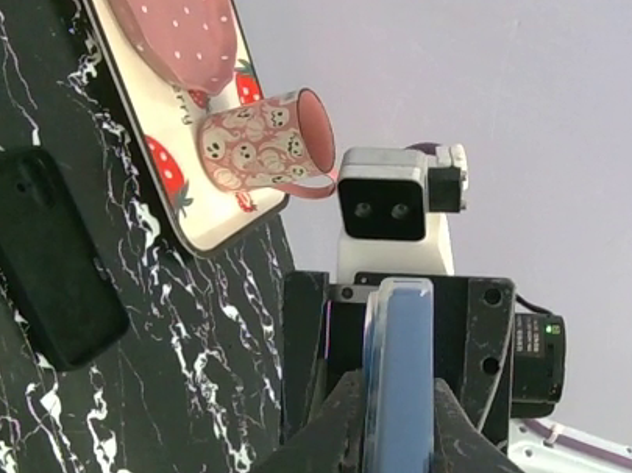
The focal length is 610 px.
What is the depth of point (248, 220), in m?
0.69
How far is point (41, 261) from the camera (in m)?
0.42
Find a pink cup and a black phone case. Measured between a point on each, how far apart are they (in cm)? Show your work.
Pink cup: at (272, 142), depth ≈ 59.7 cm
Black phone case: at (16, 200), depth ≈ 40.6 cm
Gap across the image ≈ 15.9 cm
Depth gap = 59.7 − 40.6 = 19.1 cm
Total distance = √(gap across the image² + depth gap²) = √(15.9² + 19.1²) = 24.9 cm
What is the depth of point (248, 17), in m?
0.78
